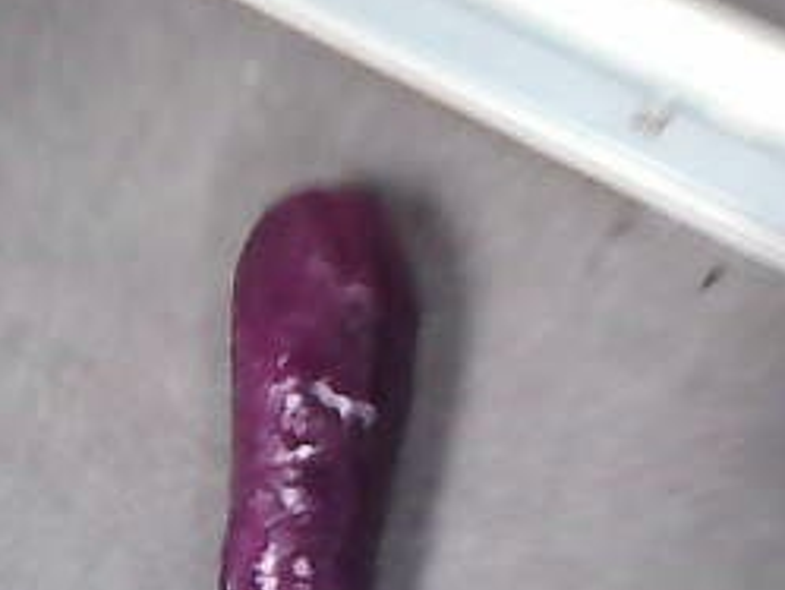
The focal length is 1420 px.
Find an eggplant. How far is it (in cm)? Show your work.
Location: (323, 313)
Endpoints: (223, 548), (374, 561)
Size in pixels = √((374 − 223)² + (561 − 548)²) = 152 px
True size ≈ 3.5 cm
Distance from the camera = focal length × true size / size in pixels = 1420 × 3.5 / 152 = 32.7 cm
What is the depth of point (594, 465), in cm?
33.8
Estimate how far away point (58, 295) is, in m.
0.362
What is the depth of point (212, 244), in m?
0.357
